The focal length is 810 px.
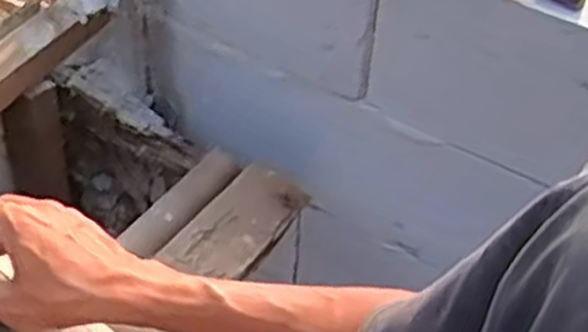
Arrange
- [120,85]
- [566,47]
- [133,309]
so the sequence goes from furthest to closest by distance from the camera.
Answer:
[120,85]
[566,47]
[133,309]

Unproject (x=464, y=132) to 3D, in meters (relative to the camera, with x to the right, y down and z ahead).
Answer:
(0.185, -0.037, 0.877)

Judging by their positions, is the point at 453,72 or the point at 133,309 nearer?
the point at 133,309

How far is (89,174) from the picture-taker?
1.19 m

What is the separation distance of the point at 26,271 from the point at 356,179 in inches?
21.76

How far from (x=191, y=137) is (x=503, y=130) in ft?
1.50

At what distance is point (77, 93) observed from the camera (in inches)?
43.48

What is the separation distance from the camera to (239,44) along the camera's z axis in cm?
99.4

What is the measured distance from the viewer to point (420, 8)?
0.81 m

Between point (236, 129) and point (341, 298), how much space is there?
0.59 metres

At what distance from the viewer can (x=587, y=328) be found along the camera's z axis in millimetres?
239

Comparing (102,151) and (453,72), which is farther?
(102,151)

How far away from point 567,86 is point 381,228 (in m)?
0.35

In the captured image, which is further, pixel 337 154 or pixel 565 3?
pixel 337 154

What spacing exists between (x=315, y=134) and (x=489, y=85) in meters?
0.26

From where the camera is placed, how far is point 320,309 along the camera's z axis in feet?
1.71

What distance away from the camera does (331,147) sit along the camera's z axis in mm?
1005

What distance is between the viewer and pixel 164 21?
1030mm

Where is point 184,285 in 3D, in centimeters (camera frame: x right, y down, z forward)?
(-7.2, 7.8, 53.1)

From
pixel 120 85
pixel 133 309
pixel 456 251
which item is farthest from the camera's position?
pixel 120 85

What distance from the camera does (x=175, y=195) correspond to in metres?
0.91

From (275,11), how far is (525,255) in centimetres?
69.0

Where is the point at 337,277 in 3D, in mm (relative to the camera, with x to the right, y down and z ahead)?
(60, 154, 1136)
